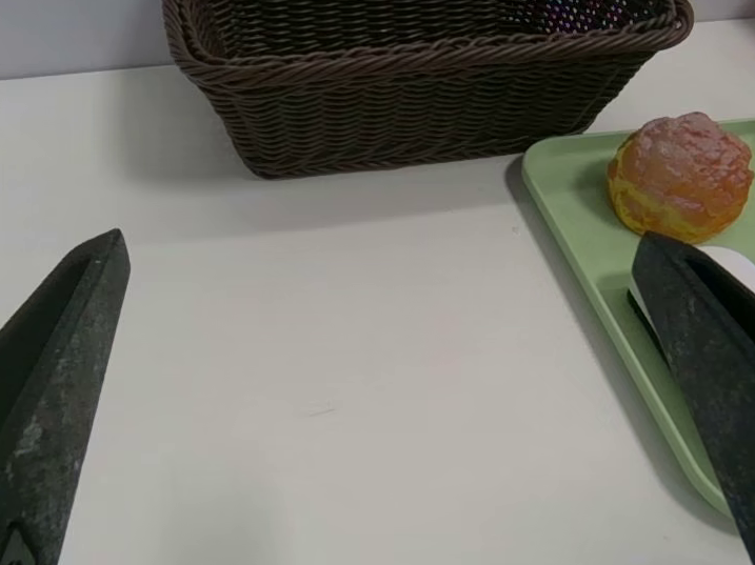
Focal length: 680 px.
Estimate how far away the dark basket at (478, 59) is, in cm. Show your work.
True size ≈ 28.8 cm
Opposite edges: (172, 55), (690, 7)
Size in the image = √((690 − 172)² + (55 − 7)²) = 520 px
Distance = focal length × true size ÷ size in the image = 680 × 28.8 ÷ 520 = 37.7 cm
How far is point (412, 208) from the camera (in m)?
0.412
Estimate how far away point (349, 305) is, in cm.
36.0
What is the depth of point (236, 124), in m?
0.393
